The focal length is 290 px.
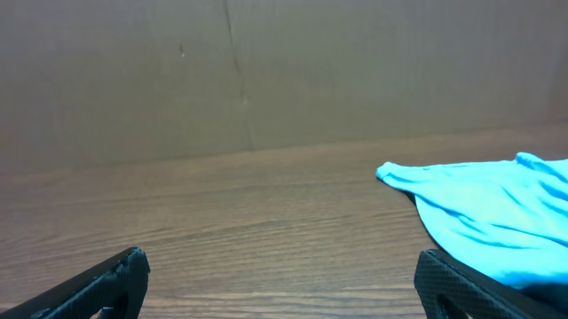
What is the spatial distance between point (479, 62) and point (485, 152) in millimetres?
180

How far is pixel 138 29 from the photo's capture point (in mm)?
536

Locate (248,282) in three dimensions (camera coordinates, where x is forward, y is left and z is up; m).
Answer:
(0.320, 0.036, -0.138)

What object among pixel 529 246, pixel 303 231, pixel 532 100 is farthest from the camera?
pixel 532 100

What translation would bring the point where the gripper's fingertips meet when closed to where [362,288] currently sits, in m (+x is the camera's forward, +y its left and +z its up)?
(0.199, -0.083, -0.099)

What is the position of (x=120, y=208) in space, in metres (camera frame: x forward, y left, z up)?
(0.494, 0.278, -0.087)

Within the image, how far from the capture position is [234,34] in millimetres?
538

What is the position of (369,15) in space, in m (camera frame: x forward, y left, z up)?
(0.519, -0.160, 0.259)

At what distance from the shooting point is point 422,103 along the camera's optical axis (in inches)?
23.21

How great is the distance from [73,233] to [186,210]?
6.97 inches

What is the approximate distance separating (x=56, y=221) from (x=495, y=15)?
0.850m

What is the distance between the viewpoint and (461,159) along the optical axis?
0.503m

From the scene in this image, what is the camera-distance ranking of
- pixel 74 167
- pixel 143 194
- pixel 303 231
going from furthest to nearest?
pixel 74 167 → pixel 143 194 → pixel 303 231

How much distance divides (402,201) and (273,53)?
354 millimetres

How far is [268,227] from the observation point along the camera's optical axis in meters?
0.402

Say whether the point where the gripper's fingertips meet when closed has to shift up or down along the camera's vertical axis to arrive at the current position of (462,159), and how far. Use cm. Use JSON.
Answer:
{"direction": "up", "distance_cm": 3.4}

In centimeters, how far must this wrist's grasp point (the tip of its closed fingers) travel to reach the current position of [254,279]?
25.0

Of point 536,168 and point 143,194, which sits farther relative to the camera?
point 143,194

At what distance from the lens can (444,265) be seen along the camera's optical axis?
80 millimetres

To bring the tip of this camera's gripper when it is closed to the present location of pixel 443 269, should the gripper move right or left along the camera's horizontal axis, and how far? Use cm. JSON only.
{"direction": "right", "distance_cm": 4.6}

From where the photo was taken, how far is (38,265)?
38.7 cm

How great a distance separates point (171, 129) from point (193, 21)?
0.229 metres

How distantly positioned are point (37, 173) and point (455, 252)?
872 mm

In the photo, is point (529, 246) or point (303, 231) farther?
point (303, 231)

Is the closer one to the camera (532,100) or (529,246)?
(529,246)

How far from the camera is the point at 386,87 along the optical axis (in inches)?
22.71

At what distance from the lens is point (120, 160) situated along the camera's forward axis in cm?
66.9
